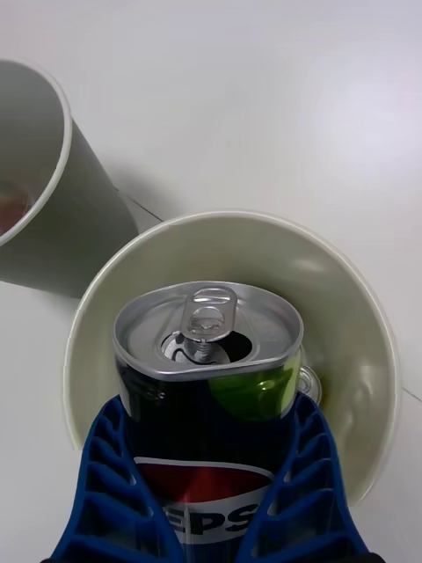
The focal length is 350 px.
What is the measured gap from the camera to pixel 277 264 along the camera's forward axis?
27.6cm

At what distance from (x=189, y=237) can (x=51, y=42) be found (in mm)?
612

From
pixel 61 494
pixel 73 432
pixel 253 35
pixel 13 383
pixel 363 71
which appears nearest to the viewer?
pixel 73 432

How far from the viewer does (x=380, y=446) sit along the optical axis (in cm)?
21.5

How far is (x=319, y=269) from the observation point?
0.25 metres

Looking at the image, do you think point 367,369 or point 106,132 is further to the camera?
point 106,132

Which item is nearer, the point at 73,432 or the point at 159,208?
the point at 73,432

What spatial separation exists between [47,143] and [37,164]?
41 millimetres

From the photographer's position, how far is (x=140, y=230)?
1.650 ft

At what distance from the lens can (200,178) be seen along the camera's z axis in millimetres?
502

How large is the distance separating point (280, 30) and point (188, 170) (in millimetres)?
293

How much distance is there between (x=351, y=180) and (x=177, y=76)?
1.084ft

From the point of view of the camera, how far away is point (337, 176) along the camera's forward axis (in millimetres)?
470

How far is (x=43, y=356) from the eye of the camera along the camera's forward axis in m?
0.47

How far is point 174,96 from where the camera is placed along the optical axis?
55.0cm

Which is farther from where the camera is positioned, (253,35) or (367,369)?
(253,35)

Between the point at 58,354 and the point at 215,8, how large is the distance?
0.63 m

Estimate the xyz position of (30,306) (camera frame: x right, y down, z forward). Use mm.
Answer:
(-255, 32, 495)

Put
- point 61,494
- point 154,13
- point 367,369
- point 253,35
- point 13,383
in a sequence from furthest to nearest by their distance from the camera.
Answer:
point 154,13, point 253,35, point 13,383, point 61,494, point 367,369

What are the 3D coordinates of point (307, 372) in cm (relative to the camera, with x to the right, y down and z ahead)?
(9.3, 8.3, 32.2)

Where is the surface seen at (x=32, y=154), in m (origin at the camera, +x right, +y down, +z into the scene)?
(-0.204, -0.152, 0.401)

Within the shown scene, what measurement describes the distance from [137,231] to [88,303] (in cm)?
27.4

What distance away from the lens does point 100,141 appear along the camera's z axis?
1.804 ft
